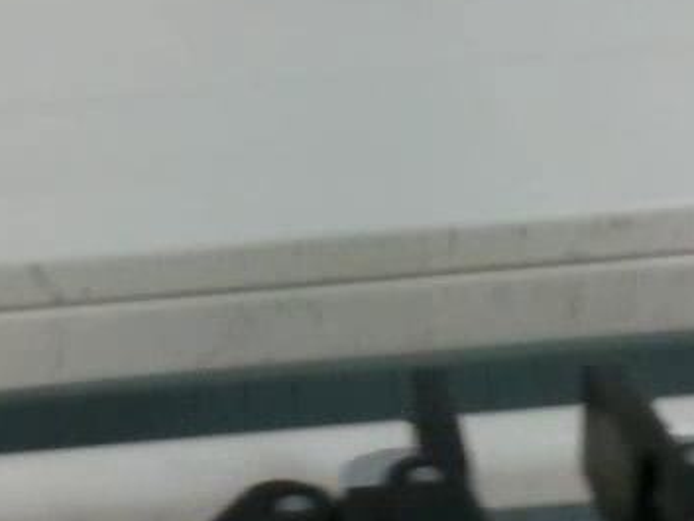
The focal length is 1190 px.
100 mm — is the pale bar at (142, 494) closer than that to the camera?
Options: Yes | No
No
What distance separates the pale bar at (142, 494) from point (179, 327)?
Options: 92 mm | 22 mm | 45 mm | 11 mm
45 mm
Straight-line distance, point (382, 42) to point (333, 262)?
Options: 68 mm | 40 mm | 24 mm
68 mm
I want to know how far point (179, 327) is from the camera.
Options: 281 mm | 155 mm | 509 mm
281 mm
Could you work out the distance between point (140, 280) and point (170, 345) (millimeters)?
21 mm
